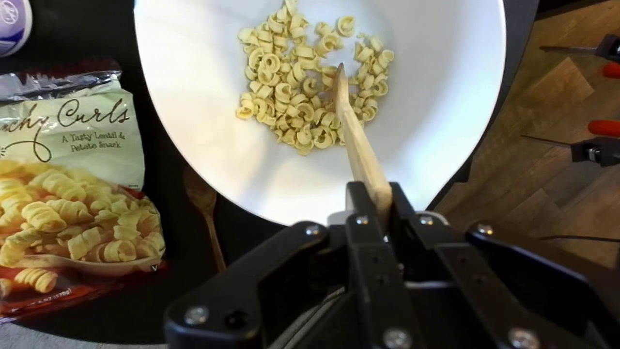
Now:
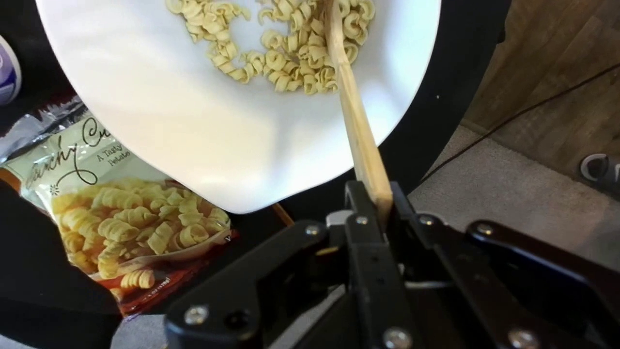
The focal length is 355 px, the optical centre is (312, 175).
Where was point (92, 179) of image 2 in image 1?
[45, 156]
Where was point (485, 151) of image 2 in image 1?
hidden
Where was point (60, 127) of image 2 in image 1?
[39, 97]
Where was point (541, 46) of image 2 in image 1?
[495, 199]
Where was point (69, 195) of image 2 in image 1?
[13, 163]
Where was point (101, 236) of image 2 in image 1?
[22, 217]
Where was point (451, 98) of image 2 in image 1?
hidden
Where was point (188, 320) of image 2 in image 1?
on the gripper
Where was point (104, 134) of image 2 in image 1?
[81, 119]
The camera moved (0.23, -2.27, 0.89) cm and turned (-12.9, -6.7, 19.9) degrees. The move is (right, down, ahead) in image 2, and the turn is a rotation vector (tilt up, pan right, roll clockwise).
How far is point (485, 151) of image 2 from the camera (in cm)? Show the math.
Match in image 1: hidden, so can't triangulate
Depth by eye ~ 127.8 cm
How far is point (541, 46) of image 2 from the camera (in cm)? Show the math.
Match in image 1: (495, 199)
Lens distortion: small
With the camera's turn undone = (495, 199) rotated by (12.9, 6.7, -19.9) degrees = (540, 40)
Disparity in y = 40 - 46 = -6 px, too small to triangulate
Depth by eye ~ 112.0 cm
